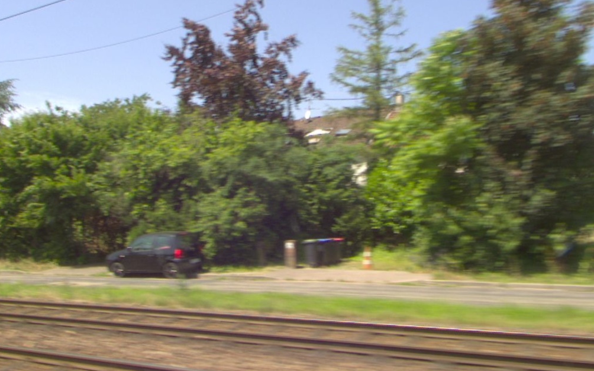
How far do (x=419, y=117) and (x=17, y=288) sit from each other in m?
12.1

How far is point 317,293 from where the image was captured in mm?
12890

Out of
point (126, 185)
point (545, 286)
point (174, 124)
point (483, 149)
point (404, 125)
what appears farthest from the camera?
point (174, 124)

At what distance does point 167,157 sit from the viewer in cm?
2186

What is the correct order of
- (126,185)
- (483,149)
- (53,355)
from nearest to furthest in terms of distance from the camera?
1. (53,355)
2. (483,149)
3. (126,185)

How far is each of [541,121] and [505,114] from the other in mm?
1343

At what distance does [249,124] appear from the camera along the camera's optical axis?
22785mm

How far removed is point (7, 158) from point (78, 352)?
65.7ft

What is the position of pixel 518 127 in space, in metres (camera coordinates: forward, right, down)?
(15.77, 5.66, -1.39)

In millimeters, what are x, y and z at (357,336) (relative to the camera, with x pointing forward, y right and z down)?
(8237, 848, 2077)

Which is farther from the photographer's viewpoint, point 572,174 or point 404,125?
point 404,125

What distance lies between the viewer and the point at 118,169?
924 inches

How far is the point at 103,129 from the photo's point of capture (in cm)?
2657

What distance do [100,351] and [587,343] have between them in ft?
19.9

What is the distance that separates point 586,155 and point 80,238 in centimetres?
2434

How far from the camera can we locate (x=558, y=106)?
49.5 feet

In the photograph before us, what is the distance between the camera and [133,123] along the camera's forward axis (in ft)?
91.8

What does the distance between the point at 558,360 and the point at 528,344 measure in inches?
60.7

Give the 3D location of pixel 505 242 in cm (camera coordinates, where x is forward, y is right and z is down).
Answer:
(1582, 547, 149)

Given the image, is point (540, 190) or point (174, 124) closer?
point (540, 190)

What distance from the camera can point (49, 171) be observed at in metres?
23.8

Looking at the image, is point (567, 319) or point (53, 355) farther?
point (567, 319)

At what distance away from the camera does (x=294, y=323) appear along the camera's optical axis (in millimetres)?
9069
